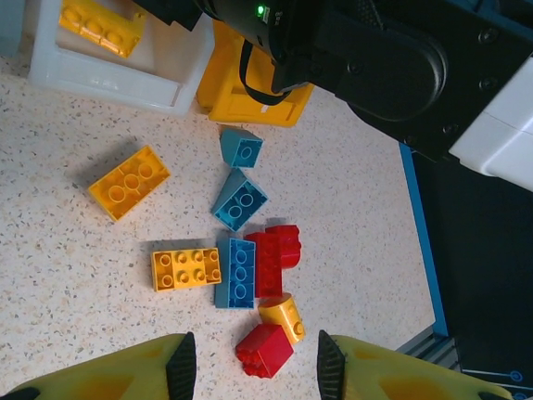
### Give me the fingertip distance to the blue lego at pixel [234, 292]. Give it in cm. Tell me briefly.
It measures 23.7 cm.

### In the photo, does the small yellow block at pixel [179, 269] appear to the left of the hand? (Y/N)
Y

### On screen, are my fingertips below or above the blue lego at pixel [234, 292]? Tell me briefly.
The fingertips appear below the blue lego at pixel [234, 292] in the image.

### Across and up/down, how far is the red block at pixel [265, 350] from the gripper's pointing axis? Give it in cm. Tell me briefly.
You'd move 0.8 cm right and 18.0 cm down.

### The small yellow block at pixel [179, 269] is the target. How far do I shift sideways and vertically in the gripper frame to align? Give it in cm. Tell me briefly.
Move the gripper 6.4 cm left and 9.8 cm down.

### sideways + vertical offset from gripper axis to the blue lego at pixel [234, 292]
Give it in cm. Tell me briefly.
The gripper should go 2.0 cm left and 13.4 cm down.

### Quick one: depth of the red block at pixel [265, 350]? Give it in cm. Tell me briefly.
Maybe 32.6 cm.

